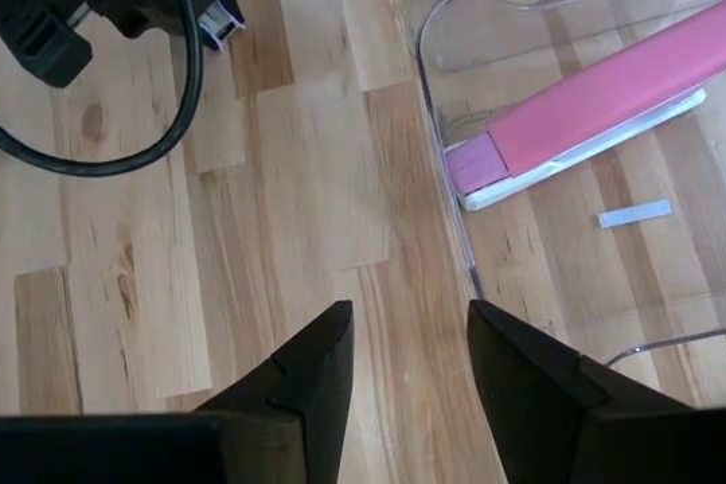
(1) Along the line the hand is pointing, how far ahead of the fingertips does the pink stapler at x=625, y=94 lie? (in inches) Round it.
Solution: 5
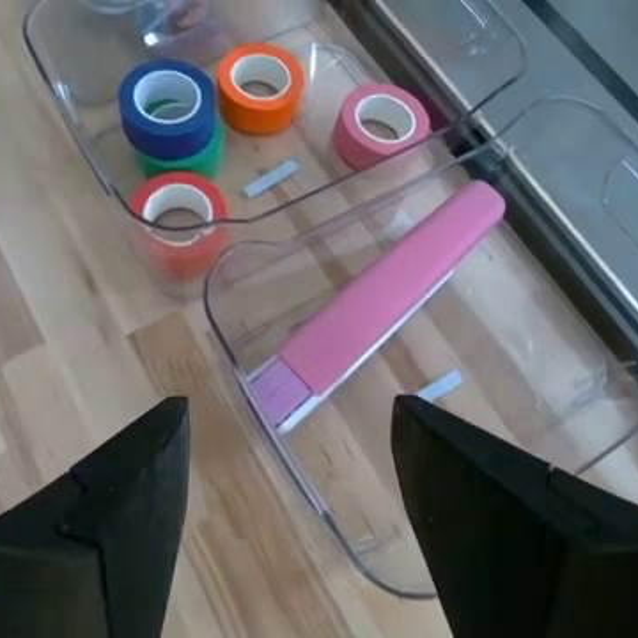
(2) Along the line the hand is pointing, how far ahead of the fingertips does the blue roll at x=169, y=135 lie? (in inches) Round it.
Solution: 11
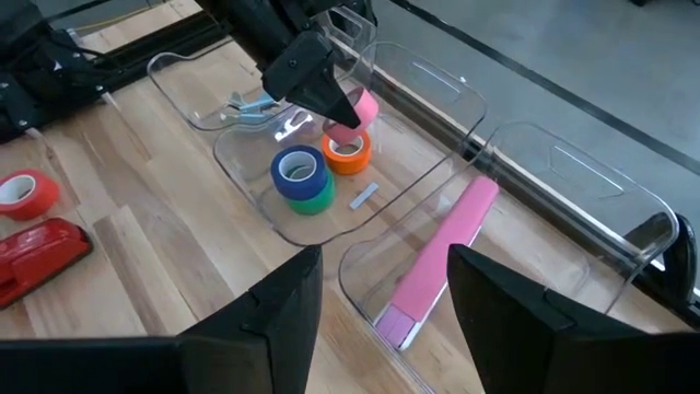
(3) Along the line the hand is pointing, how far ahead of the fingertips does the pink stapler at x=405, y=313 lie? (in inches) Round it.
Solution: 6
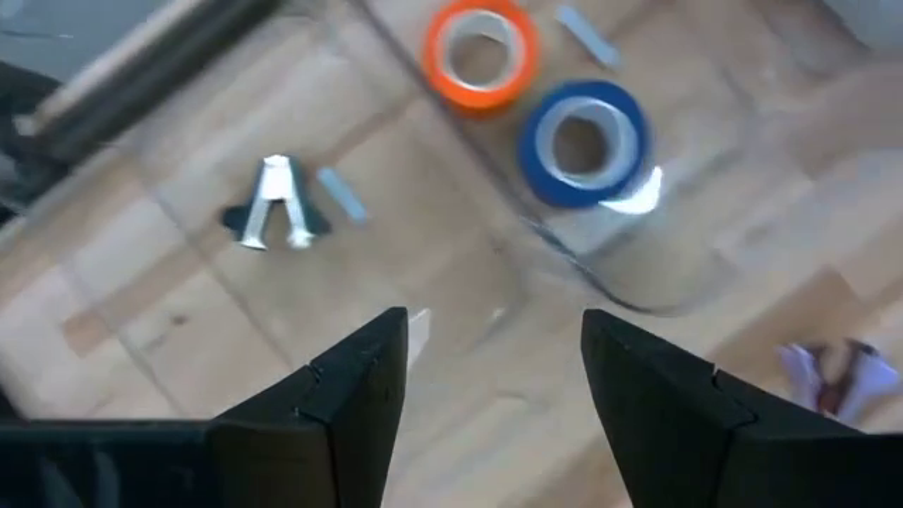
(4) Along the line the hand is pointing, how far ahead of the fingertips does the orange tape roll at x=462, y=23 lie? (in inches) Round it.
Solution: 7
